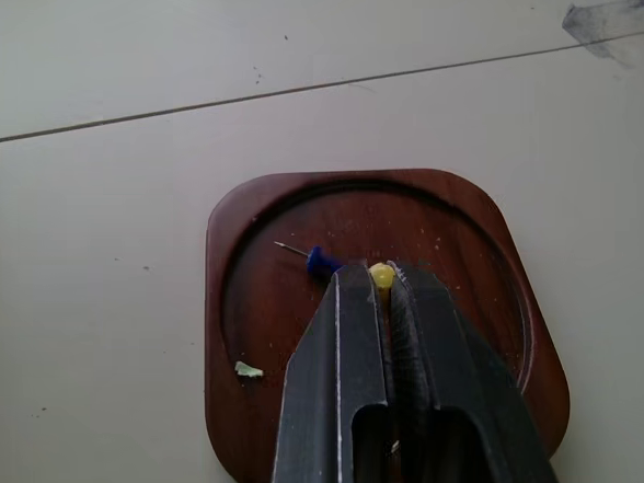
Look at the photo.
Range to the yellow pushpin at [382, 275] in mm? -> 92 millimetres
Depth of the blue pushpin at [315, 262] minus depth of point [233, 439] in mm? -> 34 millimetres
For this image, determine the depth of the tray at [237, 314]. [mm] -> 154 millimetres
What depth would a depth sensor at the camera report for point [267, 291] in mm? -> 161 millimetres
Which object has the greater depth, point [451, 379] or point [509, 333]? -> point [509, 333]
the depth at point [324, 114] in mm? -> 217 millimetres
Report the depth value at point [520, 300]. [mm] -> 172 millimetres
